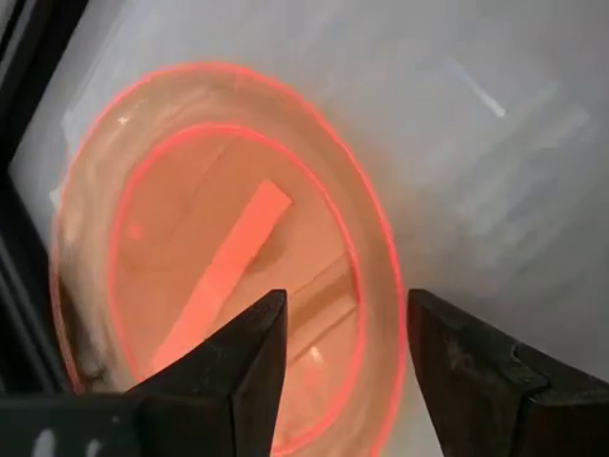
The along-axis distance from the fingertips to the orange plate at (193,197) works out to 6.7 cm.
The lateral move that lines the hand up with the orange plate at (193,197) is 6.1 cm to the left.
